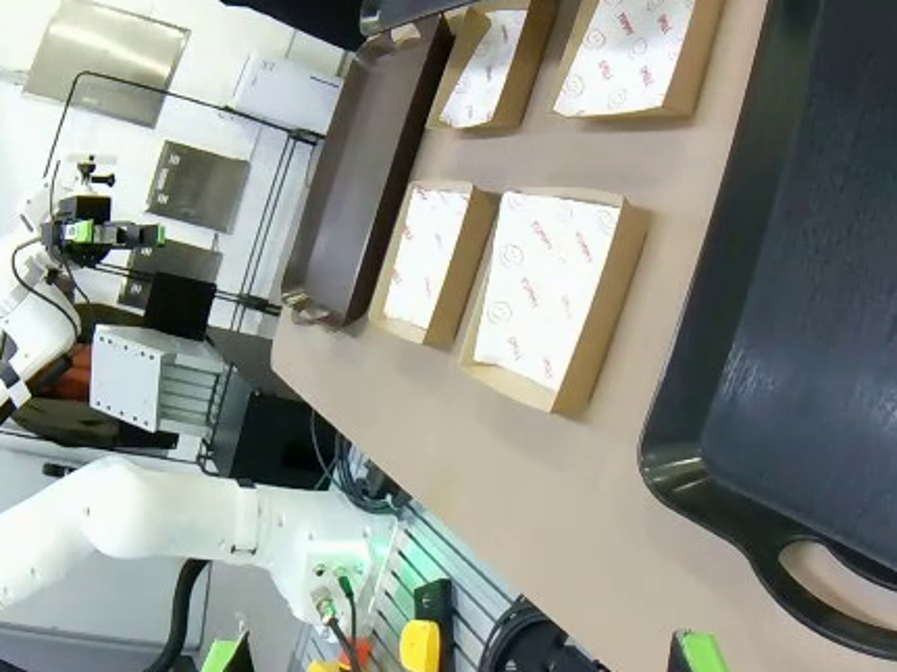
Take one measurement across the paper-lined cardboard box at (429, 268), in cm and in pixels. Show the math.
Actual size ~ 14.7 cm
Opposite edges: (406, 340), (457, 183)
Apparent size = sqrt((457 - 406)**2 + (340 - 183)**2) = 165 px
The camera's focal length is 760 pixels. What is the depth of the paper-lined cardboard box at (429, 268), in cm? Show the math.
Distance from the camera = focal length * actual size / apparent size = 760 * 14.7 / 165 = 67.7 cm
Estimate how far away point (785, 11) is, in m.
0.346
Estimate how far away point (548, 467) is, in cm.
50.8
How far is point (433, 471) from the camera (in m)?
0.638
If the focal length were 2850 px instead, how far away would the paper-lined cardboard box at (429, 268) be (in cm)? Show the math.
Distance from the camera = focal length * actual size / apparent size = 2850 * 14.7 / 165 = 253.9 cm
